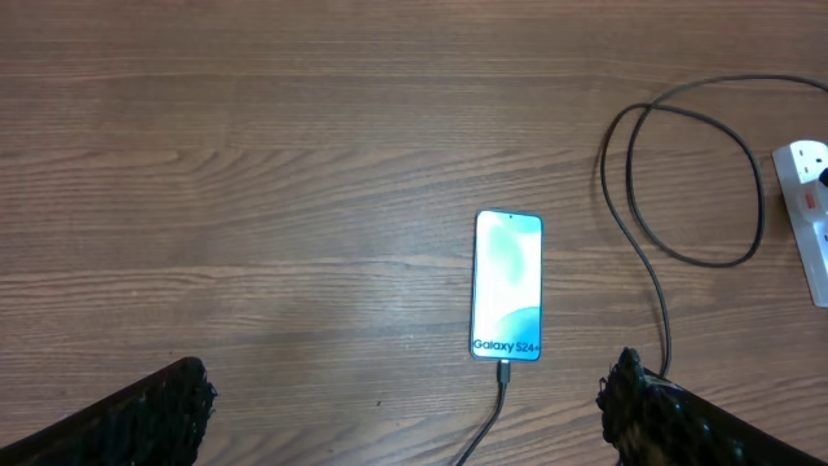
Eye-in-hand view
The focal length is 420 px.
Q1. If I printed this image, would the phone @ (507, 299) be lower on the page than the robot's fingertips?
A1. No

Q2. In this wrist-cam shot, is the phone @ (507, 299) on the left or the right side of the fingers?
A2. Right

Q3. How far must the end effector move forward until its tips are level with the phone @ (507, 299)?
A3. About 30.2 cm

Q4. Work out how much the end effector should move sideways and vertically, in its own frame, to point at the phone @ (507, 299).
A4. Right by 9.9 cm; down by 18.8 cm

